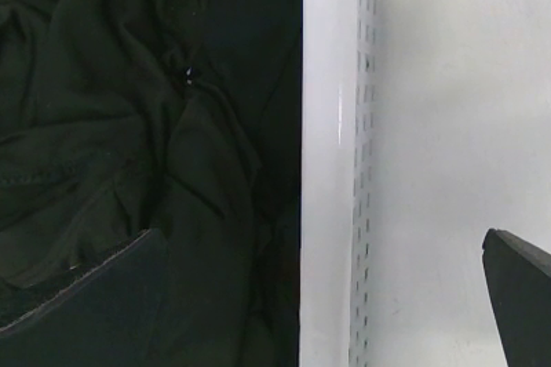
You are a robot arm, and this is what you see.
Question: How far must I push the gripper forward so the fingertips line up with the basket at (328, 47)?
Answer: 18 millimeters

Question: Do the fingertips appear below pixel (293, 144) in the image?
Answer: yes

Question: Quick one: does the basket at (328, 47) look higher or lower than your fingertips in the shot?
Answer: higher

